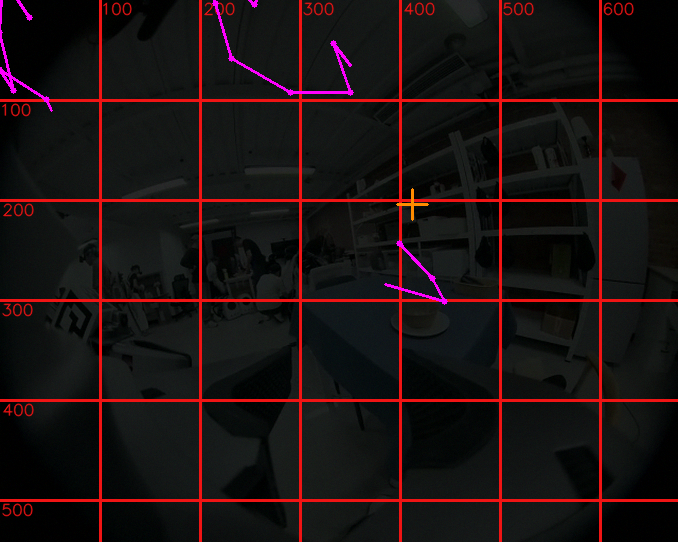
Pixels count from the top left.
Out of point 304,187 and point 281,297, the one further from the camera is point 304,187.
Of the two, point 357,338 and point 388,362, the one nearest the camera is point 388,362.
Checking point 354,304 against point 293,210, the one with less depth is point 354,304.
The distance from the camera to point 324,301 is 28.7 inches.
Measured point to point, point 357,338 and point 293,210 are 214.6 inches apart.
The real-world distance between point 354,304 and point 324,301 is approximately 6.3 inches.
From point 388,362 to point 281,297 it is 90.7 inches.
